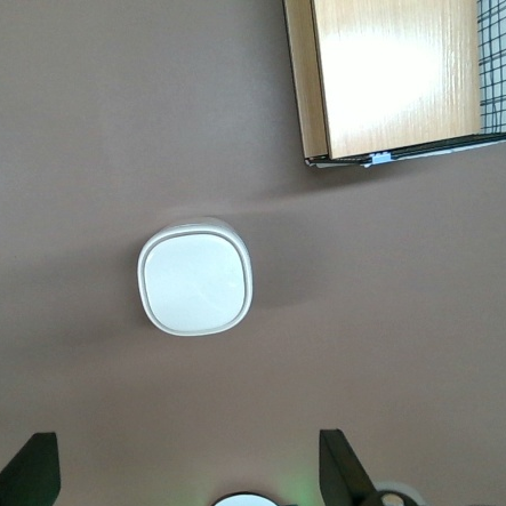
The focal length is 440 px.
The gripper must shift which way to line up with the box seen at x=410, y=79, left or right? right
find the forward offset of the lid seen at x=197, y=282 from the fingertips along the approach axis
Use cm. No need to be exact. 36 centimetres
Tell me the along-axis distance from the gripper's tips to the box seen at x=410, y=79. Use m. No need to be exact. 0.32 metres
